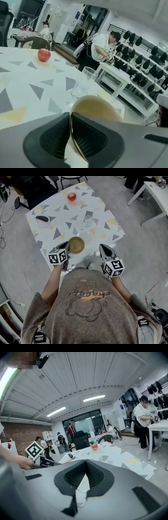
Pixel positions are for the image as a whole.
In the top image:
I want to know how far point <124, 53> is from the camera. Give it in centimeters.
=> approx. 212.8 centimeters
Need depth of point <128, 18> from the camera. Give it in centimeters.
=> approx. 541.6 centimeters
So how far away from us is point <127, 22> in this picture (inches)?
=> approx. 220.1 inches
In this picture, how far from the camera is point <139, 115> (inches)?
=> approx. 91.8 inches
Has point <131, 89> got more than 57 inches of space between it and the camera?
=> yes
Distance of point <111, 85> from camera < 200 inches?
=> yes
